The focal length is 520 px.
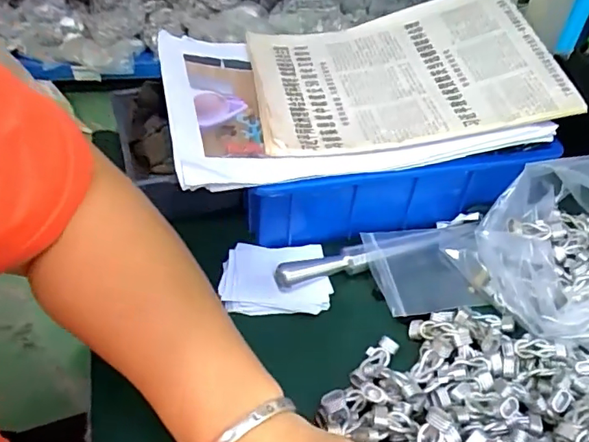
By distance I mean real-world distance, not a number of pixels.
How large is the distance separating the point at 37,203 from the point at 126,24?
7.296ft

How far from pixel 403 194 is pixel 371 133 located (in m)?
0.06

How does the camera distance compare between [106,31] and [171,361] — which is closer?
[171,361]

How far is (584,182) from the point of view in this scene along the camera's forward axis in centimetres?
40.5

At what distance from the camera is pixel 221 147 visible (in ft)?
1.36

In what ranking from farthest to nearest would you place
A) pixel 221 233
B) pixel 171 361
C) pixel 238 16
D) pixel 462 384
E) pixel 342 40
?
pixel 238 16 → pixel 342 40 → pixel 221 233 → pixel 462 384 → pixel 171 361

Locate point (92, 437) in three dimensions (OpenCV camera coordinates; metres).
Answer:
(-0.125, 0.134, 0.339)

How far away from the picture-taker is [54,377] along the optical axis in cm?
121.6

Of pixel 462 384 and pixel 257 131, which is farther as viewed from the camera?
pixel 257 131

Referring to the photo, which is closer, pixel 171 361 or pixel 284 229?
pixel 171 361

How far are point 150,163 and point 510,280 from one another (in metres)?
0.33

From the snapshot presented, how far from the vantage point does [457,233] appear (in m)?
0.47

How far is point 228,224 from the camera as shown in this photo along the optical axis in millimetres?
474

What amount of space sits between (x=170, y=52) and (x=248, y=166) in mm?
186

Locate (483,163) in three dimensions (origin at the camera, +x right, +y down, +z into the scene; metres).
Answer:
(0.163, -0.050, 0.432)

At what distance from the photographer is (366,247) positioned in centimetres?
43.5

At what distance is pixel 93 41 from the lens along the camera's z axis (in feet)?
7.14

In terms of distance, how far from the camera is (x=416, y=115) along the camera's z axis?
43.9 centimetres

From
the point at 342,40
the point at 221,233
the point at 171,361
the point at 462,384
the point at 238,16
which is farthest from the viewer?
the point at 238,16

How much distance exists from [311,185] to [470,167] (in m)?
0.14

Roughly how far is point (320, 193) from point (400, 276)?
0.339ft

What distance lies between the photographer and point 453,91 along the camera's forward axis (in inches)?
17.79

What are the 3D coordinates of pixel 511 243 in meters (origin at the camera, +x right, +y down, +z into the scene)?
(0.173, 0.018, 0.398)
